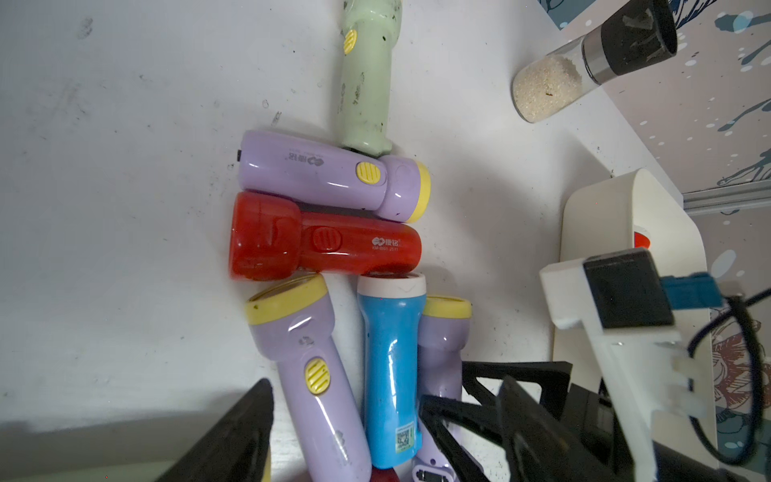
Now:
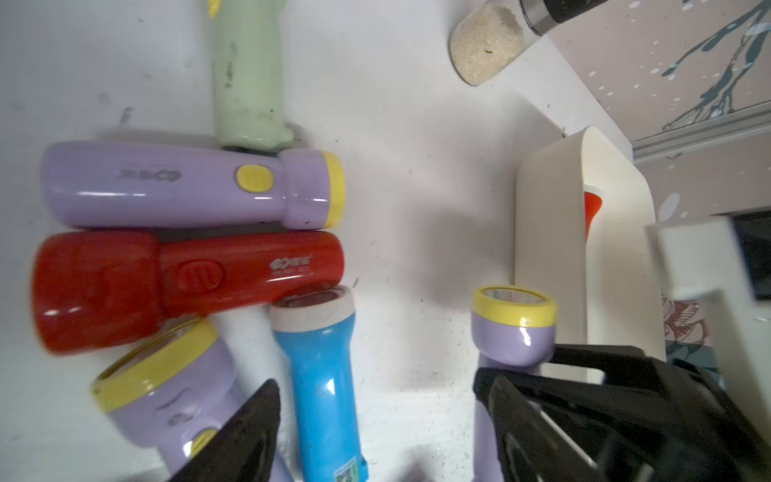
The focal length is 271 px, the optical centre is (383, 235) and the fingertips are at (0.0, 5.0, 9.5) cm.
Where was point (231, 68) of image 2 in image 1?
[358, 90]
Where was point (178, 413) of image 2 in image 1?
[306, 336]
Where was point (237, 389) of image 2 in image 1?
[332, 340]
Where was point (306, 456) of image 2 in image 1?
[373, 410]
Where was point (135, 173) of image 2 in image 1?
[296, 157]
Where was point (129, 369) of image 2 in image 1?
[272, 297]
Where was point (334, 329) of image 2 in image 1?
[408, 303]
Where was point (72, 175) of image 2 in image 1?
[260, 153]
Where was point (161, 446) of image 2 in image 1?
[283, 361]
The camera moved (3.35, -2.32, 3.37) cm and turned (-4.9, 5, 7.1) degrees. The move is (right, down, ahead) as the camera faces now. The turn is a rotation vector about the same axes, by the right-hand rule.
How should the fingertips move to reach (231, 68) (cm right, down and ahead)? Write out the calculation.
Same point in image 1: (358, 90)
Lens distortion: small
Without the rotation = (358, 90) rotated by (4.9, -5, -7.1) degrees = (311, 62)
Shift in x = 311 - 231 = 80 px
Pixels from centre = 311 - 383 = -72 px
Depth = (focal length * move right - pixels from centre * move ahead) / shift = (271 * 3.35 - (-72) * 3.37) / 80 = (907.85 - (-242.64)) / 80 = 1150.49 / 80 = 14.4 cm
Right of the camera ≈ -8.1 cm
Down from the camera ≈ -8.3 cm
Offset = (right, down, depth) - fingertips = (-8.1, -8.3, 14.4) - (0.0, 5.0, 9.5) = (-8.1, -13.3, 4.9) cm
Is that point where the fingertips would close? no
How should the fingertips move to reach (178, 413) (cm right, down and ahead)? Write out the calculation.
Same point in image 1: (306, 336)
Lens distortion: small
Without the rotation = (306, 336) rotated by (4.9, -5, -7.1) degrees = (294, 323)
Shift in x = 294 - 178 = 116 px
Pixels from centre = 294 - 383 = -89 px
Depth = (focal length * move right - pixels from centre * move ahead) / shift = (271 * 3.35 - (-89) * 3.37) / 116 = (907.85 - (-299.93)) / 116 = 1207.78 / 116 = 10.4 cm
Right of the camera ≈ -7.9 cm
Down from the camera ≈ 6.4 cm
Offset = (right, down, depth) - fingertips = (-7.9, 6.4, 10.4) - (0.0, 5.0, 9.5) = (-7.9, 1.4, 0.9) cm
Is that point where the fingertips would close? no
